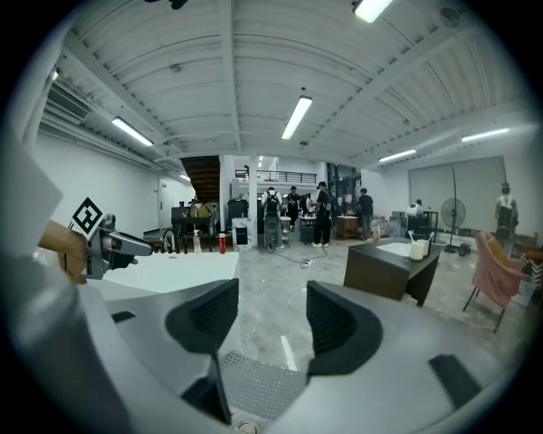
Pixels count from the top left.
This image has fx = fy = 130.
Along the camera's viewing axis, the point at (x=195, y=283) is 0.7 metres out.
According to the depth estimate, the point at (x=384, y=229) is 4.1 metres from the camera.
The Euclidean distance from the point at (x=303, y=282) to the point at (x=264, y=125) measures 3.1 metres.
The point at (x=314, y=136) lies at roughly 2.8 metres from the camera.
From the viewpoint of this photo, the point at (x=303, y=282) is 1.7 metres away.
